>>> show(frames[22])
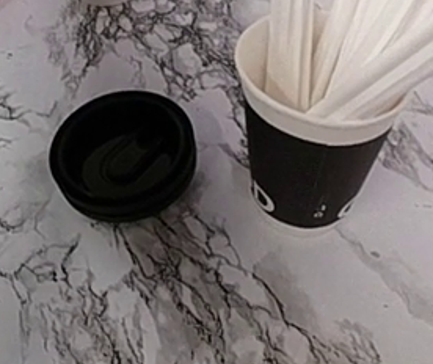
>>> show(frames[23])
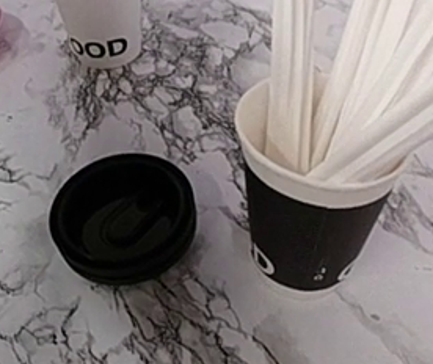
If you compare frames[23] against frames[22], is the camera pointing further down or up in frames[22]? down
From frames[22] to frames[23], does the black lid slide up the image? no
